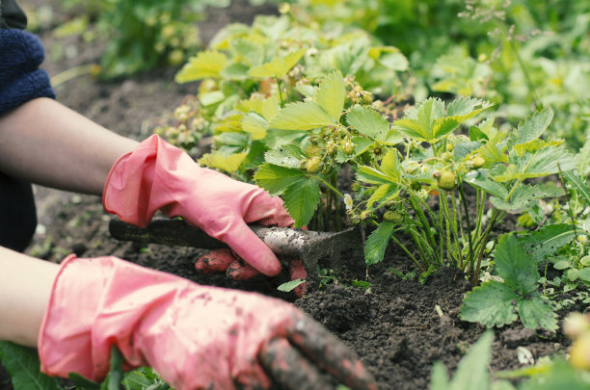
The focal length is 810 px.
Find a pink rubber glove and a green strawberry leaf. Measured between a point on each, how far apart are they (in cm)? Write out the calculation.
Pink rubber glove: pixel (195, 200), depth ≈ 83.3 cm
Green strawberry leaf: pixel (527, 196), depth ≈ 67.7 cm
Gap in the image plane ≈ 29.7 cm
Depth gap = 83.3 - 67.7 = 15.6 cm
Distance = sqrt(gap in the image plane^2 + depth gap^2) = sqrt(29.7^2 + 15.6^2) = 33.5 cm
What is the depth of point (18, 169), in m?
0.931
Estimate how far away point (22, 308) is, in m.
0.685
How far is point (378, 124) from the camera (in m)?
0.734
